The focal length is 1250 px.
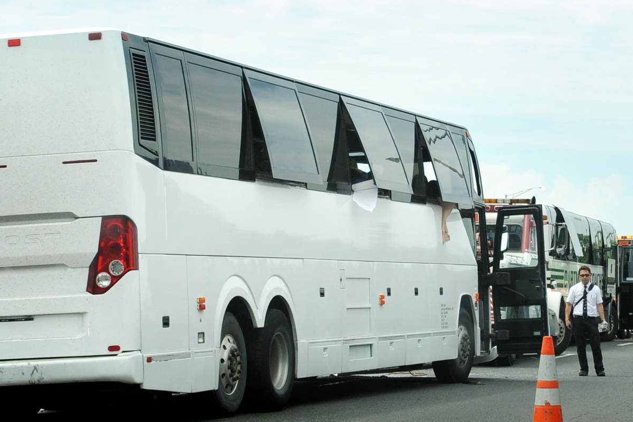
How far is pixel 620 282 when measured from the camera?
145 feet

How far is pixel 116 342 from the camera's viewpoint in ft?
34.8

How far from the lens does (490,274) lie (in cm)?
1966

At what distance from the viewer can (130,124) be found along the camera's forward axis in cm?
1082

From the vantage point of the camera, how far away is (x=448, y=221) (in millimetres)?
18203

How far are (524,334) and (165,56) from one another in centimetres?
1223

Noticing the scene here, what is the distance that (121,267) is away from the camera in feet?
35.0

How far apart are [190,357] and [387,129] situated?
5905 mm

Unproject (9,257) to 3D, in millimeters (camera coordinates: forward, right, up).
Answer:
(10790, -2663, -403)

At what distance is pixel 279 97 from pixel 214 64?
4.46 ft

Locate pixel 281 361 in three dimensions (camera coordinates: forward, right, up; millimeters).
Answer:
(13317, -374, -1602)

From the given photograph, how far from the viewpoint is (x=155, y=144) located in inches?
440

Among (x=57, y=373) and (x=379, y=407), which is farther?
(x=379, y=407)

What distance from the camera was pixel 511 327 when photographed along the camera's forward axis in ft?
73.3

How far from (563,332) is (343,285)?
16016 mm

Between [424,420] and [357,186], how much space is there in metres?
3.93

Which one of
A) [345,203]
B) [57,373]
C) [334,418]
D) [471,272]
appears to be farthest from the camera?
[471,272]

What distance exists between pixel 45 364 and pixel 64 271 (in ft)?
2.68

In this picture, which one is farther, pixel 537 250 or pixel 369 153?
pixel 537 250

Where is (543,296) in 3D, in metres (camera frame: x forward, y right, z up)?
(21.42, 3.88, -1.46)

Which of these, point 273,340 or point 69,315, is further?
point 273,340

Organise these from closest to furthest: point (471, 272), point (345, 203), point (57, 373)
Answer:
point (57, 373) → point (345, 203) → point (471, 272)

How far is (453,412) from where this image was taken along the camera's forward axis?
13050 millimetres
